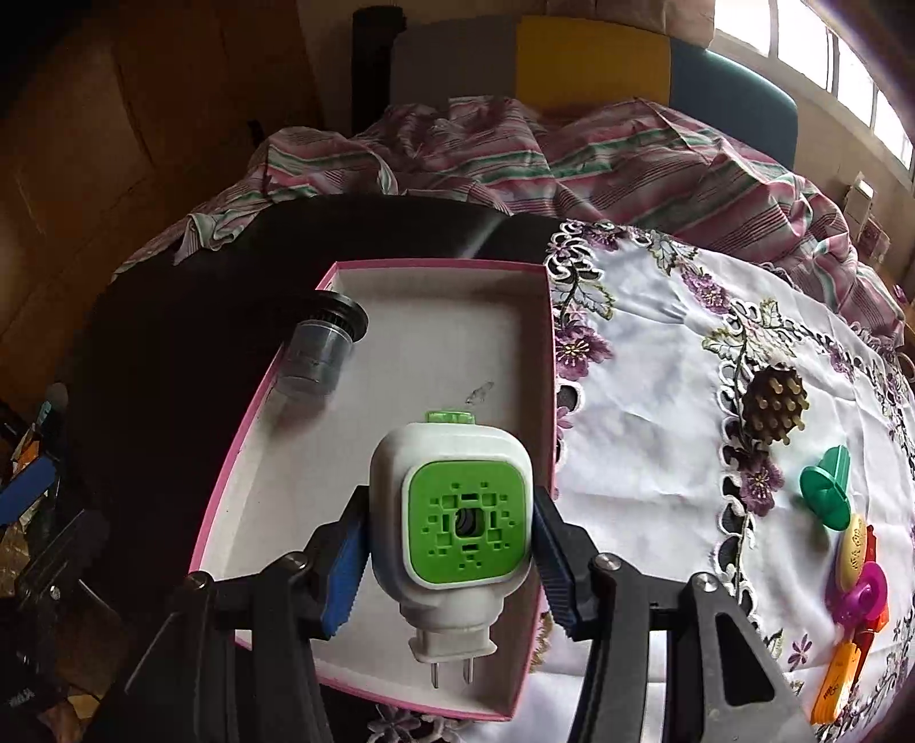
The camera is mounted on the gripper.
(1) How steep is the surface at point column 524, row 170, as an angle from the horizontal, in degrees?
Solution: Approx. 30 deg.
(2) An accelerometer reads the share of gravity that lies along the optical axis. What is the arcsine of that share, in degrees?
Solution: Approx. 52 deg.
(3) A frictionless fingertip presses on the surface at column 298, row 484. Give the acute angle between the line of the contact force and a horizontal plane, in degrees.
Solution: Approx. 90 deg.
